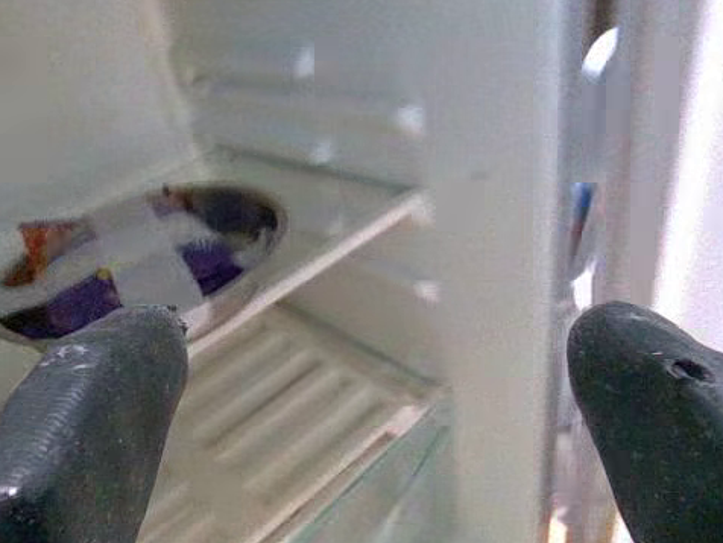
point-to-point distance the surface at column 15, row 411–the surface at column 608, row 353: 3.1 in
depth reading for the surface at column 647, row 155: 11.2 in
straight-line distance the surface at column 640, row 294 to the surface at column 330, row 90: 8.9 in
